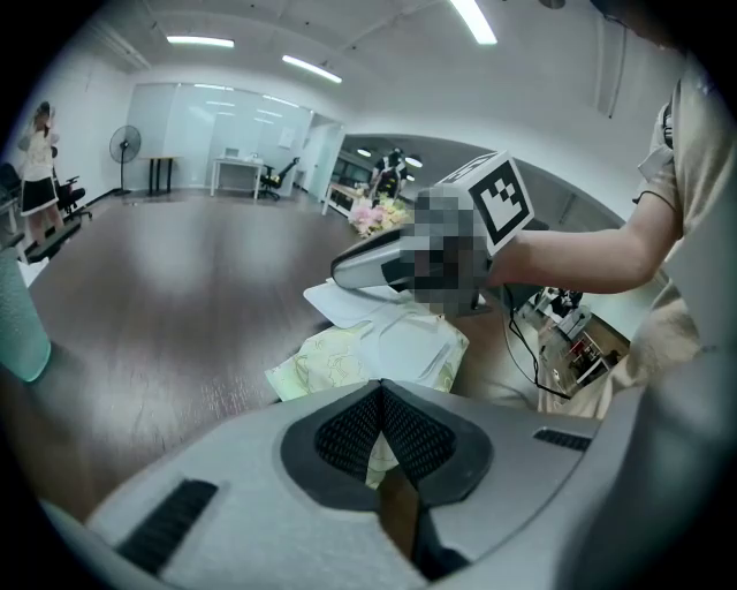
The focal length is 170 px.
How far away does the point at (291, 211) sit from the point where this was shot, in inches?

20.3

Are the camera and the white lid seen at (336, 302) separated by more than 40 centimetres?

no

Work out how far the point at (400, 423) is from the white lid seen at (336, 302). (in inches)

4.5

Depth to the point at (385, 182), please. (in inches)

74.3

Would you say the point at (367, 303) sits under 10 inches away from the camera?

yes

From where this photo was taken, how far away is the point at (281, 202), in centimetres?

340.2

